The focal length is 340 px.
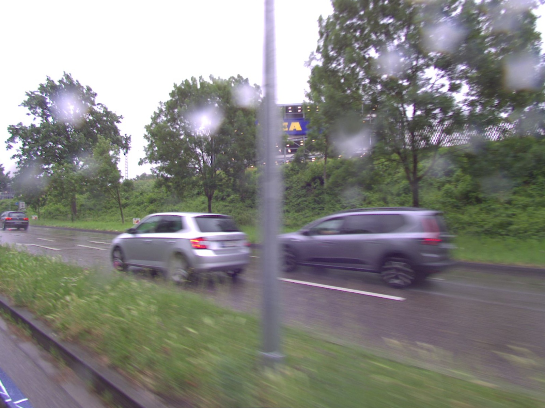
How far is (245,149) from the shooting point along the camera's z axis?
2369 centimetres

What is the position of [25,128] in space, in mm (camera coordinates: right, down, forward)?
(-36132, -10726, 48461)

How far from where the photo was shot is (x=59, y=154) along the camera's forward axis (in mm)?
49085

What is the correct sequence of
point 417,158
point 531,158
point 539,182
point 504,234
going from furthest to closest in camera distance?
point 539,182 → point 417,158 → point 531,158 → point 504,234

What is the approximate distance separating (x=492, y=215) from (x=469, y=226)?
412 mm

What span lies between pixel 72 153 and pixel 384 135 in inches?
1926

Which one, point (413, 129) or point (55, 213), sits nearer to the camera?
point (413, 129)

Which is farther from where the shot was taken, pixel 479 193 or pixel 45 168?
pixel 45 168

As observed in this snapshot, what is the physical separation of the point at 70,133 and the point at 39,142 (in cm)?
569

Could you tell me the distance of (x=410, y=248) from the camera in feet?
22.5

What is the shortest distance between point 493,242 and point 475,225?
0.39 meters

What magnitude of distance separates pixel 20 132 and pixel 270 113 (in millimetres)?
56317

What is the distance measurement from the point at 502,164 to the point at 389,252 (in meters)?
9.30

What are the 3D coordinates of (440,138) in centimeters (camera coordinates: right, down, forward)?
(735, -281, 1511)

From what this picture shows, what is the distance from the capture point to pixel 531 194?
18.3 meters

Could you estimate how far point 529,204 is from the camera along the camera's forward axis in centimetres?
1757

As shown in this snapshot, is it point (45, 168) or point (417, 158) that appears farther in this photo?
point (45, 168)

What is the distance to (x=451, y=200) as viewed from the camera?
19.7 metres

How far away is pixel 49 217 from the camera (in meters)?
56.5

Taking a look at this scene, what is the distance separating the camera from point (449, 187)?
20.5 metres

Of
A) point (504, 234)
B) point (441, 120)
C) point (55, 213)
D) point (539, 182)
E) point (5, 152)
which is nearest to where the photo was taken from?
point (504, 234)

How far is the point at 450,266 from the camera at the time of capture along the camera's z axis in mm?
6340

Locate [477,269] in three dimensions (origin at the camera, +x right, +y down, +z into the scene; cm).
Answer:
(361, 112, 612)
